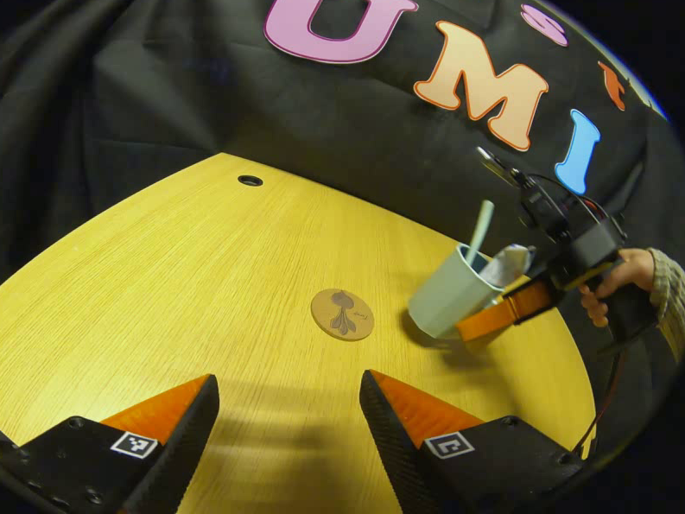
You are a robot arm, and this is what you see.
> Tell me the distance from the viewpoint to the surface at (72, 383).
~4.7 inches
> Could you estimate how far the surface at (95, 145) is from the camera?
~15.6 inches
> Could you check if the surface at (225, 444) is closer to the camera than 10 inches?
Yes
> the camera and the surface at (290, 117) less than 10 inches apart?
No
